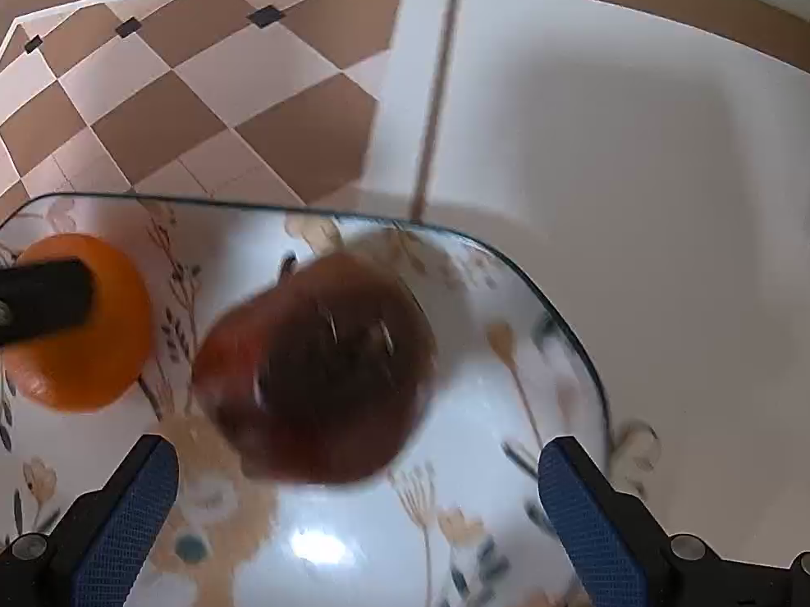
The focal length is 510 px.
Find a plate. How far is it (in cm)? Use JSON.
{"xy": [442, 568], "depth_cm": 15.1}
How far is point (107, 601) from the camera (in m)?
0.070
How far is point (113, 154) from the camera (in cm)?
20.9
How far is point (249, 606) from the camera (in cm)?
15.7
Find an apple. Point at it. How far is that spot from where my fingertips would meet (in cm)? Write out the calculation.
Where the fingertips would meet: at (360, 442), depth ~ 12.9 cm
Apple: at (319, 371), depth ~ 10.9 cm
Ahead = object depth - fingertip depth = 10.9 - 12.9 = -2.0 cm
Right of the fingertips ~ -0.9 cm
Down from the fingertips ~ -2.2 cm
Distance = sqrt(ahead**2 + right**2 + down**2) = sqrt((-2.0)**2 + (-0.9)**2 + (-2.2)**2) = 3.1 cm
